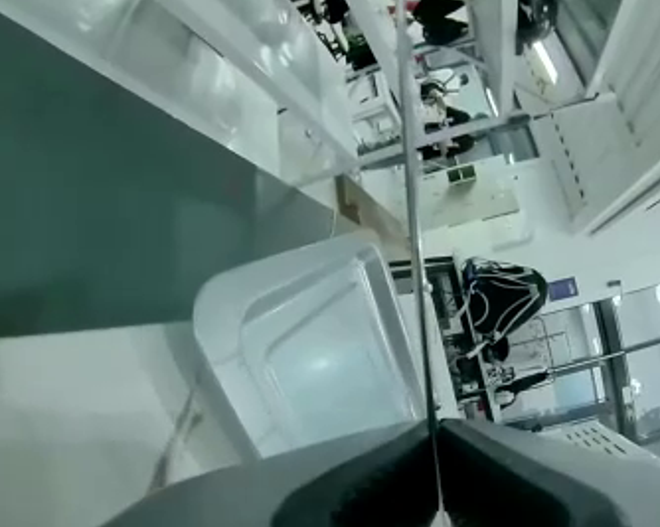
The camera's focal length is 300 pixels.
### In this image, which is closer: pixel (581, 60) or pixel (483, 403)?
pixel (581, 60)

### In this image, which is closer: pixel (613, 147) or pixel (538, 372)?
pixel (613, 147)

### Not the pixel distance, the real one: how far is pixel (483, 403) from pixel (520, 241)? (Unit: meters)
roughly 3.03 meters

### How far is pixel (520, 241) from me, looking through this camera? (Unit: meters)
roughly 3.53 meters

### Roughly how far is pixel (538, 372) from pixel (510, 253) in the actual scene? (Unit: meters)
roughly 1.69 meters

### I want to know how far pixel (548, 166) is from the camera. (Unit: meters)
roughly 3.46 meters

